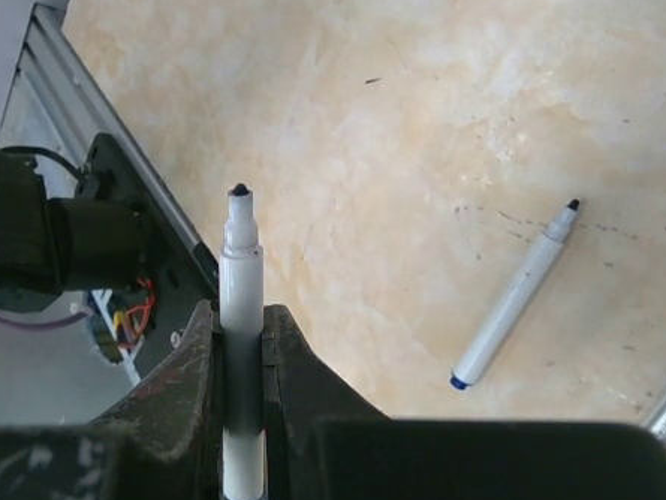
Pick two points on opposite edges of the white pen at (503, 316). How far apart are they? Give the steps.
True span: about 8.6 cm
Endpoints: (458, 388), (577, 201)
Span in pixels = sqrt((577 - 458)^2 + (388 - 201)^2) = 222 px
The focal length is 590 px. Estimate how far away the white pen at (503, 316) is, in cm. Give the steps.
Depth = focal length * true span / span in pixels = 590 * 8.6 / 222 = 22.9 cm
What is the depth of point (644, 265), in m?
0.194
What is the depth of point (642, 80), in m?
0.194
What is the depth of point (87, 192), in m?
0.469
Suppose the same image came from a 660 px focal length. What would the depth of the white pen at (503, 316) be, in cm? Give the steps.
Depth = focal length * true span / span in pixels = 660 * 8.6 / 222 = 25.6 cm
